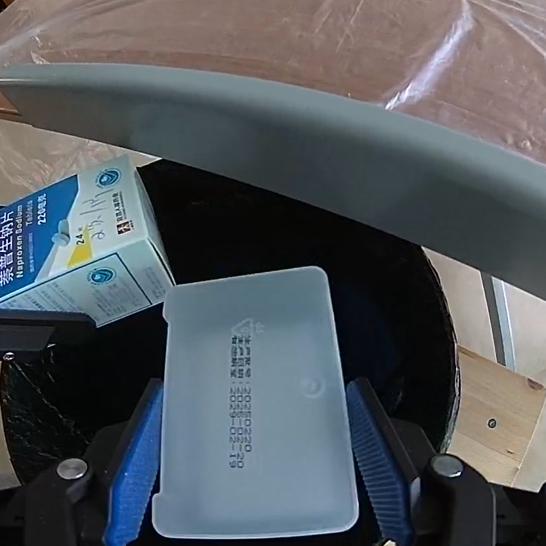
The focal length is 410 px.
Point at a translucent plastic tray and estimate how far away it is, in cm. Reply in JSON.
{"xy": [256, 457], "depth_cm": 9.5}
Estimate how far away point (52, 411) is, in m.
0.18
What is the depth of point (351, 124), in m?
0.08
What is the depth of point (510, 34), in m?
0.11
